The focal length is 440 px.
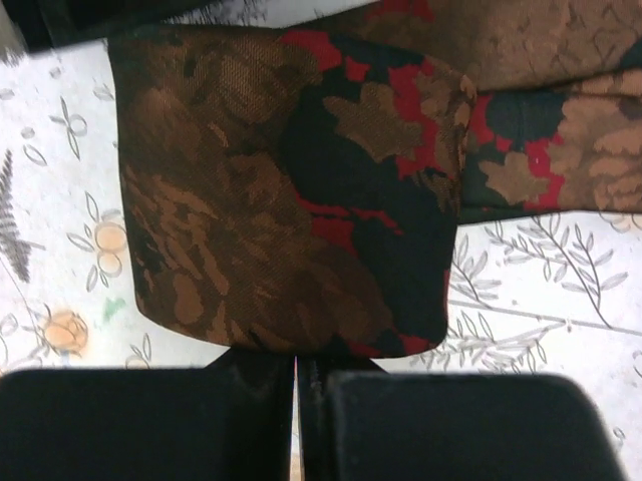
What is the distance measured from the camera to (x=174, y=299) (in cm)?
10.6

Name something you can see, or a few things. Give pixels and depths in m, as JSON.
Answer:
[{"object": "roll", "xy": [282, 191], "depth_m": 0.097}]

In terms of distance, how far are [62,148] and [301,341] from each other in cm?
12.0

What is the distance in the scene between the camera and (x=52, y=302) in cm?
16.2

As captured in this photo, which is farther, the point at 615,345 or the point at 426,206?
the point at 615,345

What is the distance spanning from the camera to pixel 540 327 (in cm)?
14.7

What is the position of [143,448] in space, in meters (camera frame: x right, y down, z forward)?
(-0.012, 0.015, 0.029)

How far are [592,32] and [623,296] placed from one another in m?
0.08

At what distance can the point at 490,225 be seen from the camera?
5.66 inches

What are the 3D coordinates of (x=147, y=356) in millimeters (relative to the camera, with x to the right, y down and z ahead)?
(-66, 44, 162)

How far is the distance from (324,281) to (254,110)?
41mm

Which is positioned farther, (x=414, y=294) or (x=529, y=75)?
(x=529, y=75)

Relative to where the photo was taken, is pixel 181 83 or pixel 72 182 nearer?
pixel 181 83

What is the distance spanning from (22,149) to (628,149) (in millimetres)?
198

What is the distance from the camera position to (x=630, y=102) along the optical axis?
0.404 feet

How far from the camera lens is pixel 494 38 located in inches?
5.04

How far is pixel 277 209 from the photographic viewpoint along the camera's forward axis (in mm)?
98

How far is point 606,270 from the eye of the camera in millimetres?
143
